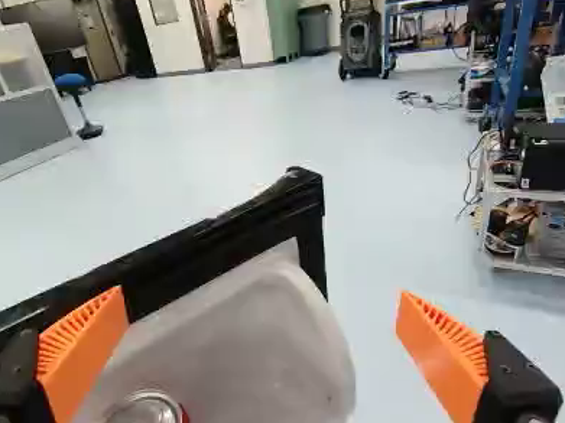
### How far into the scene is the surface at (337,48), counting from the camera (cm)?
715.5 cm

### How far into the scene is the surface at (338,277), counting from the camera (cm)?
135.8 cm

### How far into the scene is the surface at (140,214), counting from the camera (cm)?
207.2 cm

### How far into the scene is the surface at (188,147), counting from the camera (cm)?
309.0 cm

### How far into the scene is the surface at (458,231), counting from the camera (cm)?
151.8 cm

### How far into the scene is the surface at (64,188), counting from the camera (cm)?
265.4 cm

